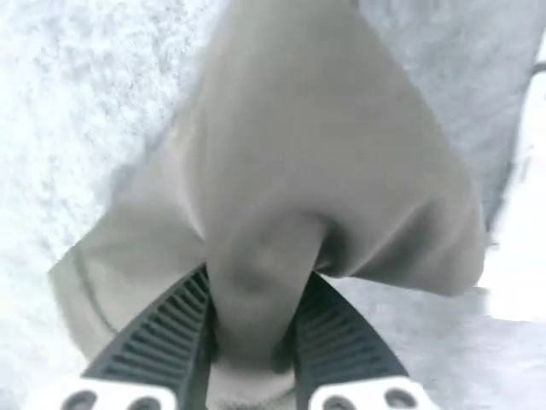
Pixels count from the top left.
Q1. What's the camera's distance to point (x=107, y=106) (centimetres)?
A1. It's about 18.7 centimetres away.

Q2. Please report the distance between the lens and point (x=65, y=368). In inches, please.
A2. Looks like 9.8 inches.

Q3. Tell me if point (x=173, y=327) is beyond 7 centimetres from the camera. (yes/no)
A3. yes

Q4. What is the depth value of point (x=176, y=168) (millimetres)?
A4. Close to 181 millimetres.

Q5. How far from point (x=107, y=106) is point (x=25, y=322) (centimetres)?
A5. Close to 15.1 centimetres.

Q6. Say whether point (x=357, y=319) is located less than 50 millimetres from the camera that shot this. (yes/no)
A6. no

